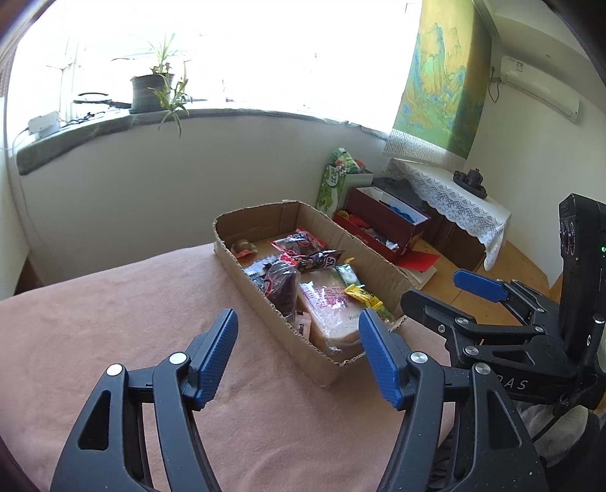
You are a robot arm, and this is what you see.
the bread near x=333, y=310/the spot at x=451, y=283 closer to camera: The bread near x=333, y=310.
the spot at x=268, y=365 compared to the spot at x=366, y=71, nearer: The spot at x=268, y=365.
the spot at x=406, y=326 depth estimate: 29 cm.
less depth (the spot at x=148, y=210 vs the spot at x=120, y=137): The spot at x=120, y=137.
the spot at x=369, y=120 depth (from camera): 102 cm.
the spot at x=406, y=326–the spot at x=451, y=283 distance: 73 cm.
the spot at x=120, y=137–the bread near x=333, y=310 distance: 66 cm.
